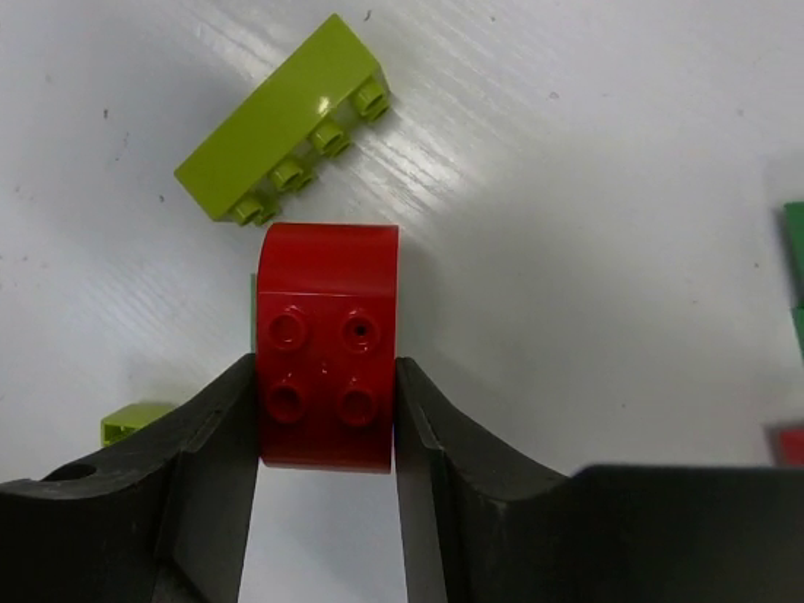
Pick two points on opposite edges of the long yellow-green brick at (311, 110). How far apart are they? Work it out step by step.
Physical size ≈ 6.3 cm
Opposite edges: (206, 214), (372, 51)
Apparent size = √((372 − 206)² + (214 − 51)²) = 233 px
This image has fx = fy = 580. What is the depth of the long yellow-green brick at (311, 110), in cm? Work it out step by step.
Distance = focal length × physical size ÷ apparent size = 580 × 6.3 ÷ 233 = 15.7 cm
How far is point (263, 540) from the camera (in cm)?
20.6
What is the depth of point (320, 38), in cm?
15.2
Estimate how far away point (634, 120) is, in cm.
17.0
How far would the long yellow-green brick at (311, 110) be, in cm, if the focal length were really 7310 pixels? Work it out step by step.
Distance = focal length × physical size ÷ apparent size = 7310 × 6.3 ÷ 233 = 197.7 cm
